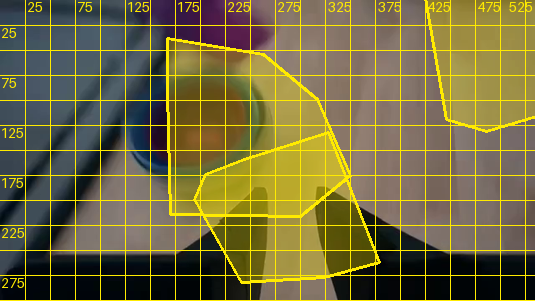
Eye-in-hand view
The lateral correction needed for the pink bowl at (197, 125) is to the left.
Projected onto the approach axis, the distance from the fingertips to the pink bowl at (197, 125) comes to 0.248 m.
